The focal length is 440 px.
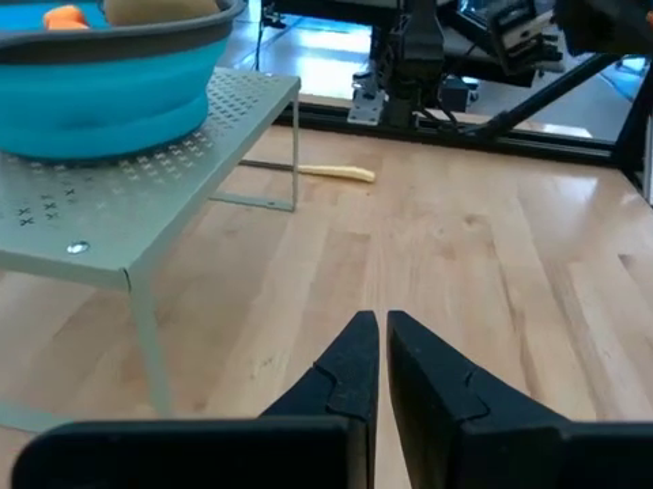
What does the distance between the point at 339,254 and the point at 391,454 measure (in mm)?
219

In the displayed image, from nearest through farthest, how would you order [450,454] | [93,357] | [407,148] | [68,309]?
[450,454], [93,357], [68,309], [407,148]

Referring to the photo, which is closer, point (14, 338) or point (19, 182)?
point (19, 182)

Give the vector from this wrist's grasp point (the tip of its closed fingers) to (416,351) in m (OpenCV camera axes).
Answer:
(0.004, 0.000, -0.028)

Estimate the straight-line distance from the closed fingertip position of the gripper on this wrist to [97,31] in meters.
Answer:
0.185

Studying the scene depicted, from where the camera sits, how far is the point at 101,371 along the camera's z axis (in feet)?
1.073

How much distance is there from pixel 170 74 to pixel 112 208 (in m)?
0.079

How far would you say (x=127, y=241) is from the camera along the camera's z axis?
0.207 meters

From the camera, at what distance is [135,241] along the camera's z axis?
0.208 m

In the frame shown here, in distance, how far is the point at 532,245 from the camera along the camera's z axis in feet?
1.631

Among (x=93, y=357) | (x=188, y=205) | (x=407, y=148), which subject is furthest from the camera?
(x=407, y=148)

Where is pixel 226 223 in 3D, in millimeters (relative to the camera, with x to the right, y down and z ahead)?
(-112, -24, 499)

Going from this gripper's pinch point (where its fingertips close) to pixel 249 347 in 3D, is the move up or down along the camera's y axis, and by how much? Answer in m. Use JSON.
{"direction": "down", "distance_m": 0.062}

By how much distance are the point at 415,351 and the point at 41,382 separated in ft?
1.090

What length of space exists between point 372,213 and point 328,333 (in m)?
0.204

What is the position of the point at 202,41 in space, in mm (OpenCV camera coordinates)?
(-68, -111, 242)

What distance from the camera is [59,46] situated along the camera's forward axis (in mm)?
197

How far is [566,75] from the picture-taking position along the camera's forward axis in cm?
63.7

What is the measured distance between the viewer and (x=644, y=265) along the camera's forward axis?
477 millimetres

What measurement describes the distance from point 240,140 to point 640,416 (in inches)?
14.03

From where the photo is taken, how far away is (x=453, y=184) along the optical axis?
610 millimetres

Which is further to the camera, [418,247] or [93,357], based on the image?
[418,247]

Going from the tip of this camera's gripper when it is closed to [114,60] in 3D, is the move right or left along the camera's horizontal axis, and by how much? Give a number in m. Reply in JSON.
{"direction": "left", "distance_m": 0.114}

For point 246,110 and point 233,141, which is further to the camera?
point 246,110

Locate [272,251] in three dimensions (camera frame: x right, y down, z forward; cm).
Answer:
(-5.6, 0.8, 46.0)

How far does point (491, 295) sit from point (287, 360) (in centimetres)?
21.0

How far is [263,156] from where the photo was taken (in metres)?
0.642
